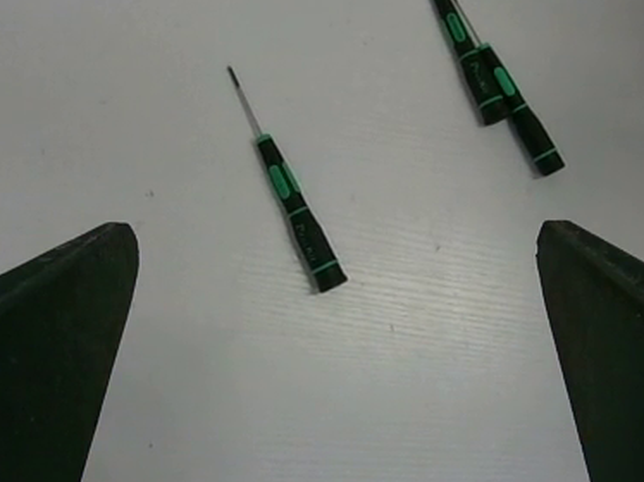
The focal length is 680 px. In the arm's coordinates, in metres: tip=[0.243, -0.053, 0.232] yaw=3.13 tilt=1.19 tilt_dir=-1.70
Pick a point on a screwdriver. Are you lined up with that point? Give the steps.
Screwdriver: at (312, 245)
Where the gripper would land if lowered vertically: (233, 308)
Gap right in the image: about 0.041 m
Gap up in the image: about 0.034 m
Image right, in the arm's axes = (cos(yaw), sin(yaw)) = (cos(3.13), sin(3.13)) = (-1.000, 0.012)
Image up, in the arm's axes = (-sin(yaw), cos(yaw)) = (-0.012, -1.000)
Move = gap right * image right + gap up * image up = 0.041 * (-1.000, 0.012) + 0.034 * (-0.012, -1.000) = (-0.041, -0.034) m
Goal = tip + move = (0.243, -0.053) + (-0.041, -0.034) = (0.202, -0.087) m
Length of the move = sqrt((-0.041)^2 + (-0.034)^2) = 0.053 m
Lined up (within 0.02 m)? 0.053 >= 0.02, so no
